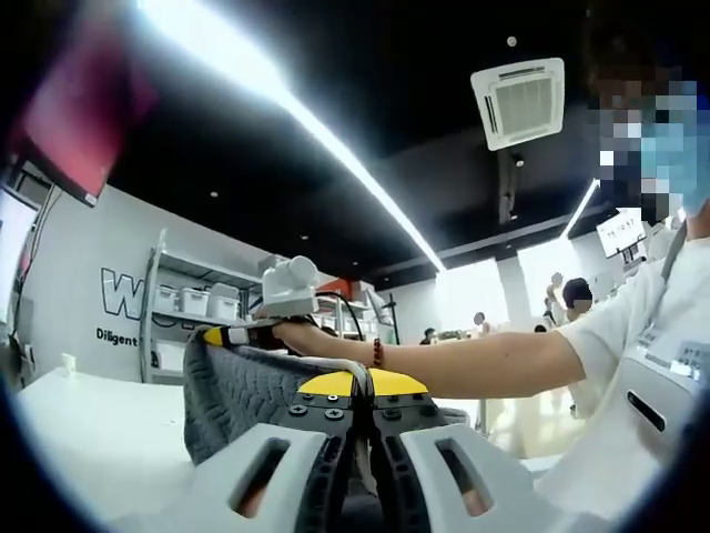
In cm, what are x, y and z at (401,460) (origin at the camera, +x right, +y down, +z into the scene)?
(1.2, 5.3, 4.7)

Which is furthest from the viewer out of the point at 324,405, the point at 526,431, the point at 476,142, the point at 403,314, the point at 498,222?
the point at 403,314

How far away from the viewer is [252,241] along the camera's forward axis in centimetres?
344.2

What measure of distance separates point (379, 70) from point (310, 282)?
1.932 metres

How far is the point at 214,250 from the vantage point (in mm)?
2795

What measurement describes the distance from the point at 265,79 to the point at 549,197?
4.525 meters

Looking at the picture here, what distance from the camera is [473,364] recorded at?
0.719 ft

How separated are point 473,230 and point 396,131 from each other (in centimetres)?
297.0

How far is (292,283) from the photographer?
28.1cm

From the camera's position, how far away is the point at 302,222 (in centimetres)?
332.1

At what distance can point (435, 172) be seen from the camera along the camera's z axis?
267.3cm

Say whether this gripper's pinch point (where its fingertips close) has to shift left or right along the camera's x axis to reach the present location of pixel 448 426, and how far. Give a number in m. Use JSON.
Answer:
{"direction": "right", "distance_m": 0.031}

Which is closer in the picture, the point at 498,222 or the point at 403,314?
the point at 498,222

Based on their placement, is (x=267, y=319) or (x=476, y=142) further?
(x=476, y=142)

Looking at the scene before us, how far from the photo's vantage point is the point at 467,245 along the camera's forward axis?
4.767m

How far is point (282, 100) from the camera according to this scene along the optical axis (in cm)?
134.3

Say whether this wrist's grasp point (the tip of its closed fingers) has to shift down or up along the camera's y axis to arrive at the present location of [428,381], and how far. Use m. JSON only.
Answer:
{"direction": "down", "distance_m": 0.078}

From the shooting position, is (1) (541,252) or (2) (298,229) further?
(1) (541,252)

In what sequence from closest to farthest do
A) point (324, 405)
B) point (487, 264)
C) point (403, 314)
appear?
point (324, 405) → point (487, 264) → point (403, 314)

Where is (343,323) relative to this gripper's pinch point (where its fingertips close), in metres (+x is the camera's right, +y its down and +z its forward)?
(-0.267, 0.982, 3.944)

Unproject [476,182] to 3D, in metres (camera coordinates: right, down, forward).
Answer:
(1.651, -1.155, 2.849)

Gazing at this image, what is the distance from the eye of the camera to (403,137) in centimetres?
212.3

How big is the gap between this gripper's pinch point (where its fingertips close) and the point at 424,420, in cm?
6.5

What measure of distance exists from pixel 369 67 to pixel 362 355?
1996mm

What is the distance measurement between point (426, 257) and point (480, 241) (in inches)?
51.05

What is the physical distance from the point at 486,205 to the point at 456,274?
2.403m

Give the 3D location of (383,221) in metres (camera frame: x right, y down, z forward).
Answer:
(0.386, -0.682, 3.615)
